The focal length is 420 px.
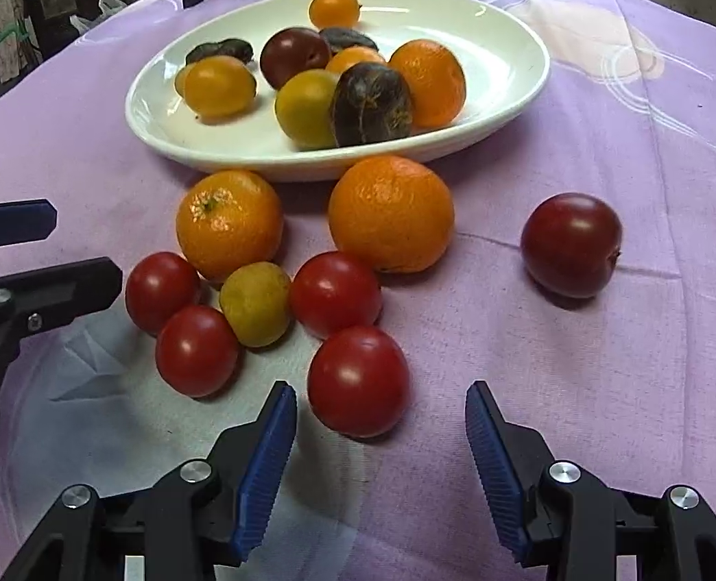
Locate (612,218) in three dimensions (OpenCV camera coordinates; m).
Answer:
(0.089, -0.025, 0.128)

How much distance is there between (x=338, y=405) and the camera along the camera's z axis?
11.4cm

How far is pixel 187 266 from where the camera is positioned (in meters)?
0.148

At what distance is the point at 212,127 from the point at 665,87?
32.0 centimetres

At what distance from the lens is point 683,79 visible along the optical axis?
0.235 metres

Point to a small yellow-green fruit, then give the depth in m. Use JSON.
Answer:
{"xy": [255, 303], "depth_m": 0.134}

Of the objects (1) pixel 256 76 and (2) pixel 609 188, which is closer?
(2) pixel 609 188

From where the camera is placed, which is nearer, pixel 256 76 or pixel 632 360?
pixel 632 360

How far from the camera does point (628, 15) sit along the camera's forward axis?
0.982ft

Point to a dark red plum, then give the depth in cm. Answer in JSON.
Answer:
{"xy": [570, 244], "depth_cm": 13.0}

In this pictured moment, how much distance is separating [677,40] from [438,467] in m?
0.447

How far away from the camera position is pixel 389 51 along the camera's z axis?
25.7 cm

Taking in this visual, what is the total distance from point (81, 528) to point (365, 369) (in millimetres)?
81

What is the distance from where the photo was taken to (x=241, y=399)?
138mm

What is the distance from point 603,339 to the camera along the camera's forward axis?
0.452 feet

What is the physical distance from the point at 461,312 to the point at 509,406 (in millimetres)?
39

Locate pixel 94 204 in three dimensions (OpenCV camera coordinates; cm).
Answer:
(-15.1, -4.8, 20.4)

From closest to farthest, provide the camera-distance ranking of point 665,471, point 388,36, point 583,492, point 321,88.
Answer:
1. point 583,492
2. point 665,471
3. point 321,88
4. point 388,36

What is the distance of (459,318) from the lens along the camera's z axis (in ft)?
0.491

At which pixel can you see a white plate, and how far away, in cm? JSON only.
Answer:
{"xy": [507, 24], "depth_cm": 23.3}
